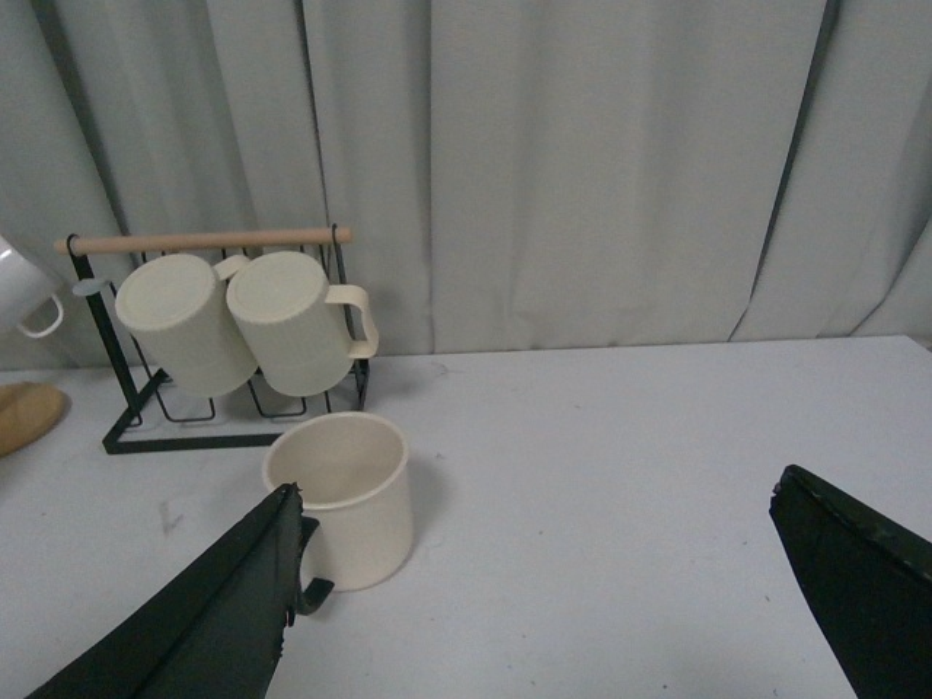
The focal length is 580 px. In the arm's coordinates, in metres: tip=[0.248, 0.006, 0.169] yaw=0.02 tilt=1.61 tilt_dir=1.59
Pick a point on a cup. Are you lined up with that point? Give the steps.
Cup: pixel (344, 459)
Where the gripper would land if lowered straight down: below the image
Error right in the image ≈ -0.107 m
Error up in the image ≈ 0.267 m
Image right, in the arm's axes = (cos(yaw), sin(yaw)) = (cos(0.02), sin(0.02)) = (1.000, 0.020)
Image up, in the arm's axes = (-sin(yaw), cos(yaw)) = (-0.020, 1.000)
Move = error right * image right + error up * image up = -0.107 * (1.000, 0.020) + 0.267 * (-0.020, 1.000) = (-0.112, 0.265) m
New position = tip + move = (0.248, 0.006) + (-0.112, 0.265) = (0.136, 0.271) m
Distance to move = sqrt((-0.112)^2 + 0.265^2) = 0.288 m
Lined up (within 0.02 m)? 0.288 >= 0.02, so no
